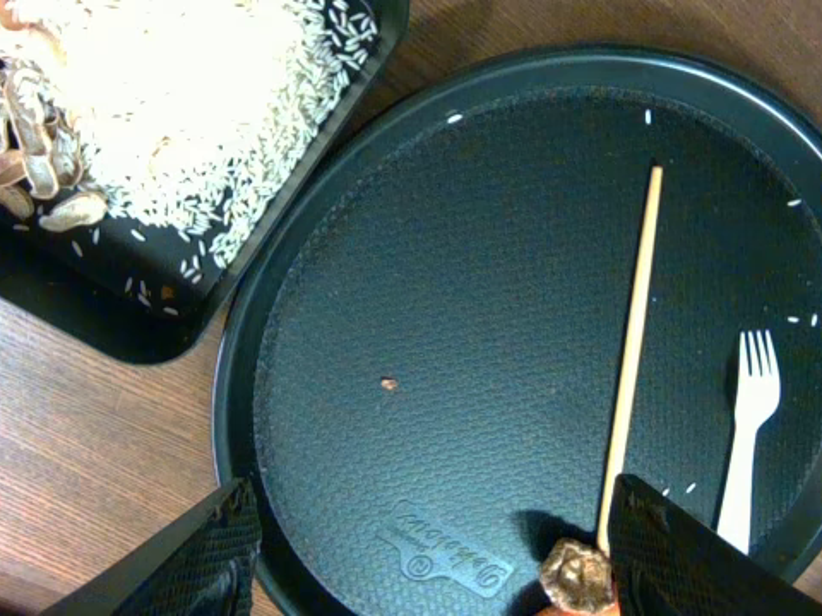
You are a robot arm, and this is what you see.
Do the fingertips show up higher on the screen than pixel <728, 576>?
yes
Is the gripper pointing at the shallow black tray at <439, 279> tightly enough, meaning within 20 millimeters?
no
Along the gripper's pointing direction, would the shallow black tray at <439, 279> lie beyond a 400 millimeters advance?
no
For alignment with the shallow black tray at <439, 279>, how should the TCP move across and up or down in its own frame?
right by 1 millimeter / down by 35 millimeters
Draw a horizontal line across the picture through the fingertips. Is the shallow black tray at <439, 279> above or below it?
above
